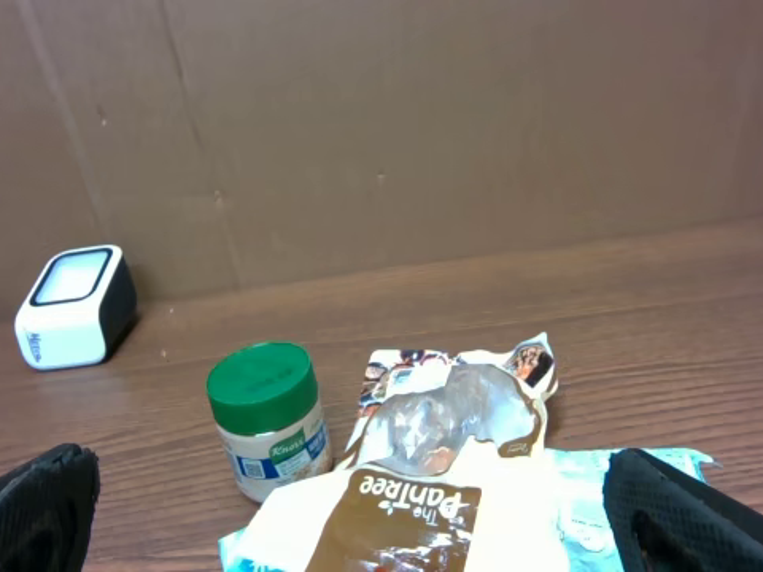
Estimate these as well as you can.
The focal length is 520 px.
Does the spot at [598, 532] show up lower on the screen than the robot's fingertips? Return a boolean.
true
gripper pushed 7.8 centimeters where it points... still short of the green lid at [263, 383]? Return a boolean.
true
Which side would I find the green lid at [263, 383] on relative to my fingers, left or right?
left
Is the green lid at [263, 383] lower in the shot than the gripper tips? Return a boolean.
false
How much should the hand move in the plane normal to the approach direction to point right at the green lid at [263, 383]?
6.0 centimeters to the left; 10.8 centimeters down
